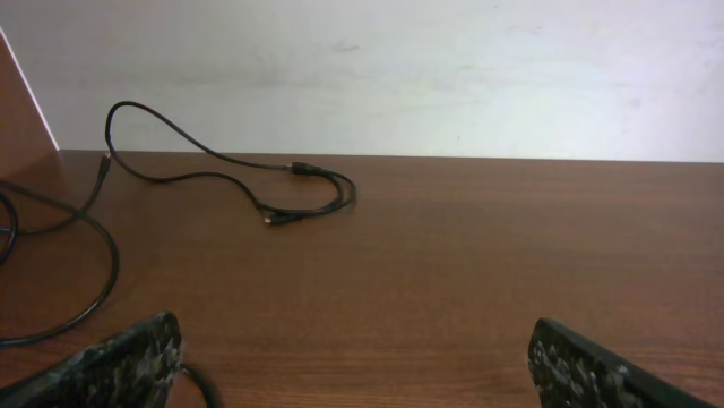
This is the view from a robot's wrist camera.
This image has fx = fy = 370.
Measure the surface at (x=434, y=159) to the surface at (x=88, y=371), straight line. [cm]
About 59 cm, straight-line.
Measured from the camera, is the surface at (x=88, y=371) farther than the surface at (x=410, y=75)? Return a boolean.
false
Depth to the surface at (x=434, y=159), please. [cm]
Around 62 cm.
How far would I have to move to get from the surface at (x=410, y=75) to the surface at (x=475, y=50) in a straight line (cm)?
Estimated: 10 cm.
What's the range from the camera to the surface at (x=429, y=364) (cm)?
I'd say 28 cm.
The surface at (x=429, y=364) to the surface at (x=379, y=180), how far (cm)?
Roughly 31 cm in a straight line.
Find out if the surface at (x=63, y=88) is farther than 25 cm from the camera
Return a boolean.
true
